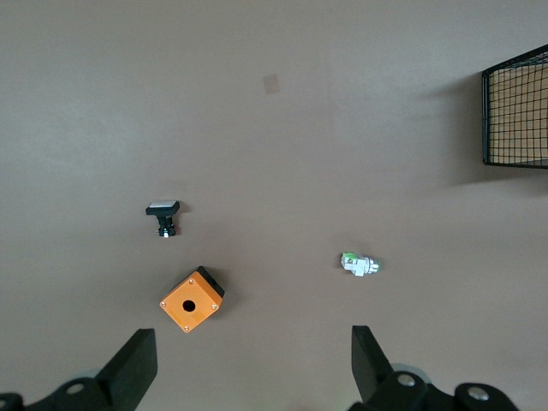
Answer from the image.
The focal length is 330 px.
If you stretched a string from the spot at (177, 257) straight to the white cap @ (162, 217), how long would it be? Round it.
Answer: Roughly 9 centimeters.
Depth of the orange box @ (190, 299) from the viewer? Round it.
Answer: Roughly 56 centimeters.
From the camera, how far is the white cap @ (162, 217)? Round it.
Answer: Roughly 57 centimeters.
